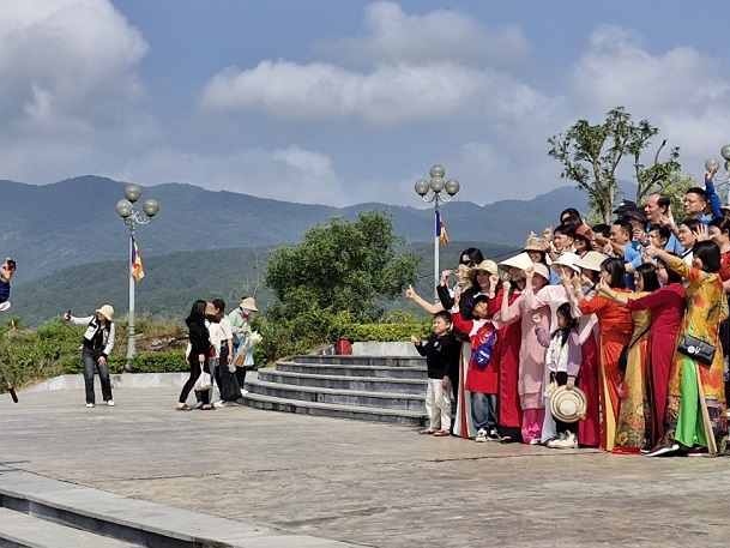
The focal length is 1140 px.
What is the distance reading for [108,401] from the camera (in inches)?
718

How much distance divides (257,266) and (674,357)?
3146cm

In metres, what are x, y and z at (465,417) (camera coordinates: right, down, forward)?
(1.03, 1.47, 11.67)

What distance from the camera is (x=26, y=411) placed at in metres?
16.8

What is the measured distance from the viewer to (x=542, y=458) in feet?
31.6

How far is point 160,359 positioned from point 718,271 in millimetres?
18401

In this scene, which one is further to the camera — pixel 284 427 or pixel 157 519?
pixel 284 427

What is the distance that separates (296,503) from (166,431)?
6.15m

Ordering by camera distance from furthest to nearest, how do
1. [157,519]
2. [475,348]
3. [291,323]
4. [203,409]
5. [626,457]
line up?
[291,323]
[203,409]
[475,348]
[626,457]
[157,519]

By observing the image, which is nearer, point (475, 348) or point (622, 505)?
point (622, 505)

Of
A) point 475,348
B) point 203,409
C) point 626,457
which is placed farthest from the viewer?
point 203,409

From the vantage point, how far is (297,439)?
1167 centimetres

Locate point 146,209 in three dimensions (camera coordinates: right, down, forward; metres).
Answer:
(-5.04, -1.49, 26.27)

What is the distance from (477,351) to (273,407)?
6175 mm

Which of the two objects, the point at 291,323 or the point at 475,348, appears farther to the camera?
the point at 291,323

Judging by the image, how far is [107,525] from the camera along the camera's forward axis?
671cm

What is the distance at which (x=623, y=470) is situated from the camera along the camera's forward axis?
8675 millimetres

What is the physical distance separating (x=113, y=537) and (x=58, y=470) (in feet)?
8.77

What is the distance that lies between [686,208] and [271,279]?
2890 centimetres

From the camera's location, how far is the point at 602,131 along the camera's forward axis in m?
37.3

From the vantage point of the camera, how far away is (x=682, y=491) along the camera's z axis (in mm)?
7546

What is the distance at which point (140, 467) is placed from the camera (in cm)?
934

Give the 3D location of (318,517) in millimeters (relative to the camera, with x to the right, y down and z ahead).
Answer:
(-275, 1431, 6695)
